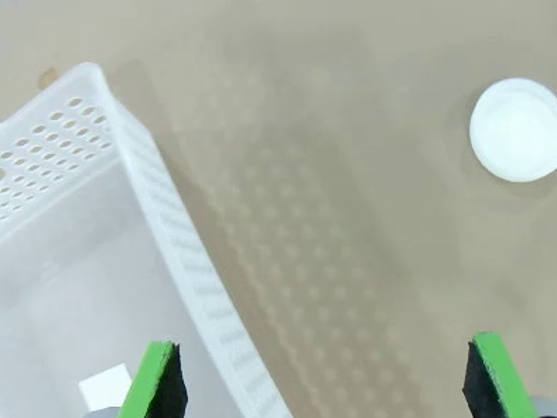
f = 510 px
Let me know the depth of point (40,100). Depth: 21.9 cm.
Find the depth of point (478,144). 24.5 cm.
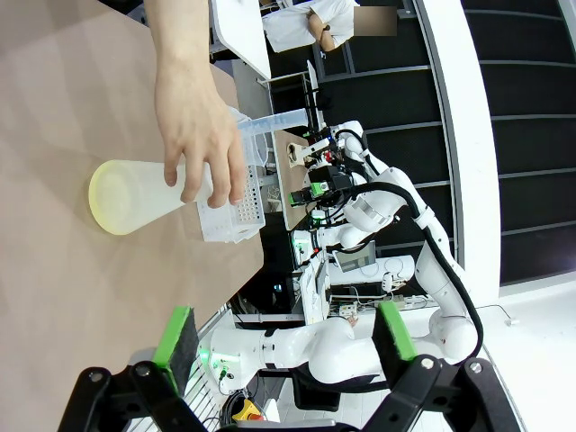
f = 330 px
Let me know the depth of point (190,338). Depth: 12.9 cm.
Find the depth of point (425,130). 419.7 cm.
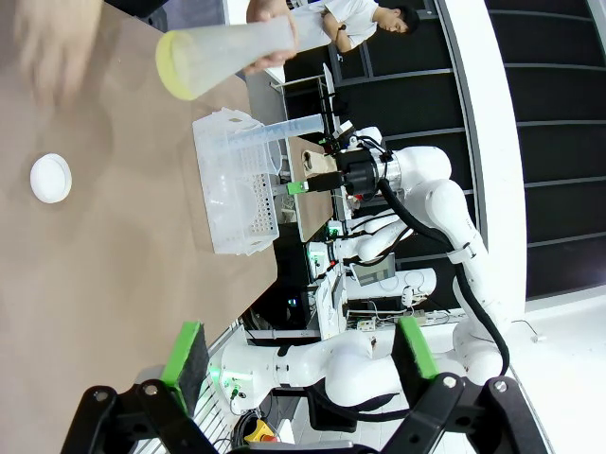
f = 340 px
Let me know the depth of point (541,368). Depth: 298.8 cm.
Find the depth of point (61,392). 27.2 cm.
